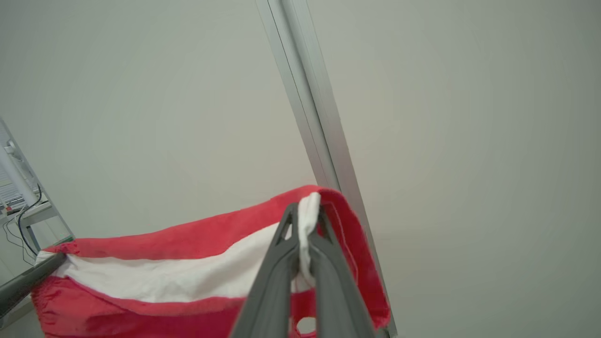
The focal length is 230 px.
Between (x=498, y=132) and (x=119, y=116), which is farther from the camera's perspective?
(x=119, y=116)

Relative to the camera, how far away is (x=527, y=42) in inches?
9.45

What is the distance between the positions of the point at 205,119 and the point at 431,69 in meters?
0.363

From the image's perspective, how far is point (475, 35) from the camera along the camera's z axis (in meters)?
0.257

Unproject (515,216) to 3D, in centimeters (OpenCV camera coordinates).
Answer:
(29.3, 4.0, 30.7)

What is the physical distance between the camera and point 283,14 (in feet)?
1.090

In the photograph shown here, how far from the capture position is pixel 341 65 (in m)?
0.328

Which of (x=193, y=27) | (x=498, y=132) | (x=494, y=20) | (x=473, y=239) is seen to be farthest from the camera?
(x=193, y=27)

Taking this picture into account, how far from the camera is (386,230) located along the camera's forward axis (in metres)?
0.394

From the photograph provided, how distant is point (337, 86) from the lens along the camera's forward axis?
0.342 meters

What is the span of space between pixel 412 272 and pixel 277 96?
381mm

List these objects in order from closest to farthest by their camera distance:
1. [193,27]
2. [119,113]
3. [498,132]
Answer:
[498,132], [193,27], [119,113]

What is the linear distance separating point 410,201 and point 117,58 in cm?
55.2

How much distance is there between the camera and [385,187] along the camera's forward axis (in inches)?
14.43

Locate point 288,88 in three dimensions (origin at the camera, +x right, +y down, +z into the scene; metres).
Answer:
(-0.019, -0.159, 0.371)

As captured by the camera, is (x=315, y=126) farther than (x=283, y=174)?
No

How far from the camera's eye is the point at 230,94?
0.408 metres

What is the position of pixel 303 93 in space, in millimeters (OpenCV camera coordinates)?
(3, -149, 365)

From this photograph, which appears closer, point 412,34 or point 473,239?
point 412,34

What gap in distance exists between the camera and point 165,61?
1.262 ft

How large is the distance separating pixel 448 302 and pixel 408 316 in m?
0.084

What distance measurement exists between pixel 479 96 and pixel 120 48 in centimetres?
55.8

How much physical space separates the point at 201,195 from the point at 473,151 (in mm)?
461
